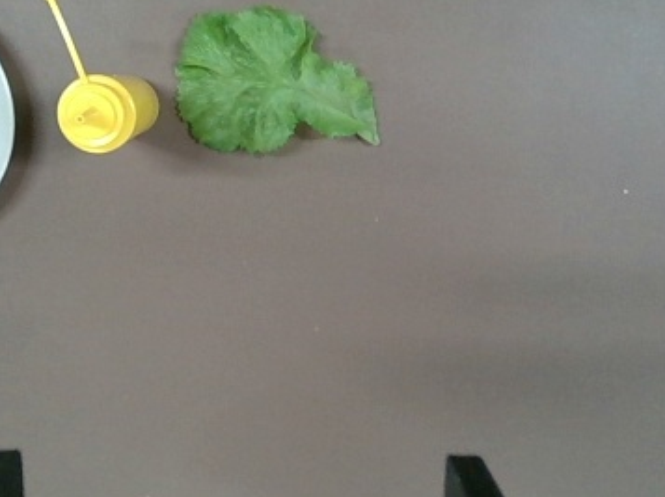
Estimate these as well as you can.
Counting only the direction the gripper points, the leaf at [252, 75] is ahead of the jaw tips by 16.5 in.
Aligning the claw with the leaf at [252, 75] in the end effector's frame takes 0.5 in left and 4.6 in up.
